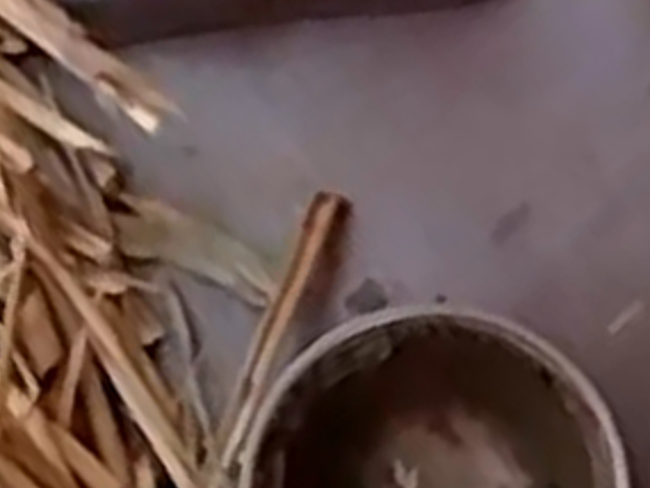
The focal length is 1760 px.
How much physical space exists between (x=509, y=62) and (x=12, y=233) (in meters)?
0.256

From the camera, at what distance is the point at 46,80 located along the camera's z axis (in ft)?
2.766

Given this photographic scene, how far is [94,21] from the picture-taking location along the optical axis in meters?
0.836

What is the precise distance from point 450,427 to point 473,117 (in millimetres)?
153

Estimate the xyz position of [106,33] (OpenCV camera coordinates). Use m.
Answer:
(-0.105, -0.101, 0.846)

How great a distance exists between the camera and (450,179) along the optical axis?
847mm

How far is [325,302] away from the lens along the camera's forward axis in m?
0.816

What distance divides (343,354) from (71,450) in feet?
0.420

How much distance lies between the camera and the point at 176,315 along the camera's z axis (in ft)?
2.710

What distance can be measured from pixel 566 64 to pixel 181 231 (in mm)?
205

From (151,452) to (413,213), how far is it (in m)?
0.167

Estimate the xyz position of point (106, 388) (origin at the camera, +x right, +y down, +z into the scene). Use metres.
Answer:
(-0.099, 0.065, 0.801)

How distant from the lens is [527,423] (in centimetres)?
79.6

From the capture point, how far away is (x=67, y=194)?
831 mm

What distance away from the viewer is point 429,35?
866 millimetres

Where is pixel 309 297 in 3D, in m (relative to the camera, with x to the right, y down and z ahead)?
(-0.007, 0.025, 0.815)

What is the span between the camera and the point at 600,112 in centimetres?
84.9

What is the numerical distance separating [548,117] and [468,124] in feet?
0.129
